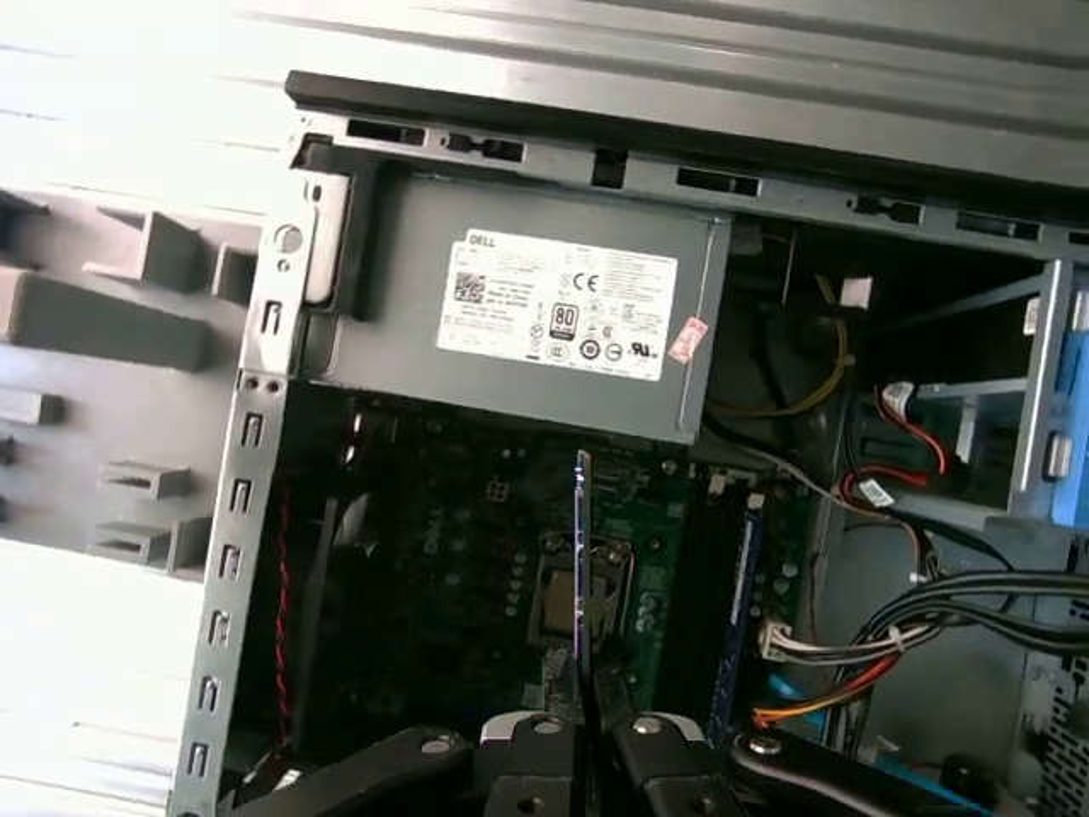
Any idea how wide the power supply is in cm? Leave out the unit. 7.8
Estimate how far from the lens the power supply is. (in cm) Leave out the unit. 23.2
how long the power supply is in cm? Leave out the unit. 12.4
